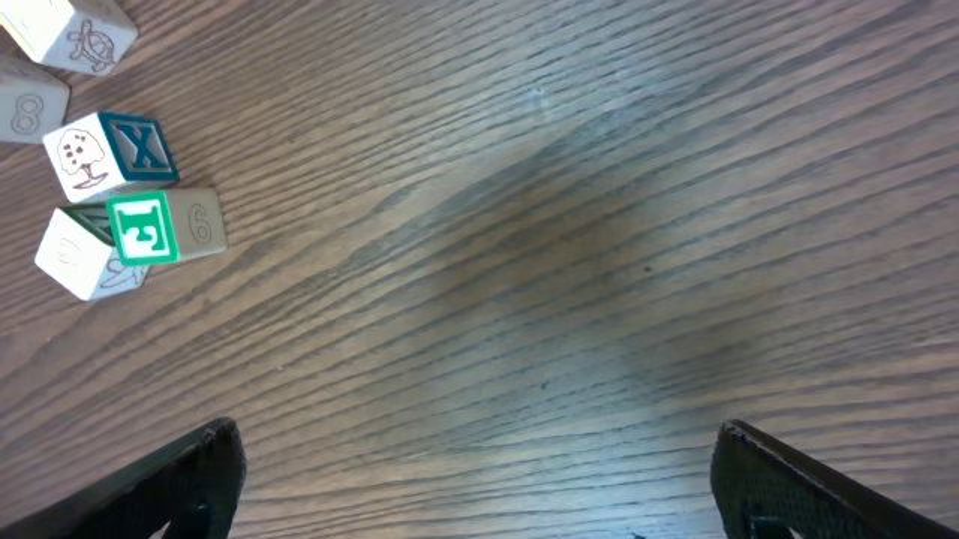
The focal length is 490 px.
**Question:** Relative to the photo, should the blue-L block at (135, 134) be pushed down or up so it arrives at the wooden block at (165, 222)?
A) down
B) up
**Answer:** A) down

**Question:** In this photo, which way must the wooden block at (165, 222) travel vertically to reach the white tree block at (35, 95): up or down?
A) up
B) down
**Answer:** A) up

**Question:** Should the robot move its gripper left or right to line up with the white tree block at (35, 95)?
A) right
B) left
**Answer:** B) left

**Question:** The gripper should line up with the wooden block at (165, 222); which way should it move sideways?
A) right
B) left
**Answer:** B) left

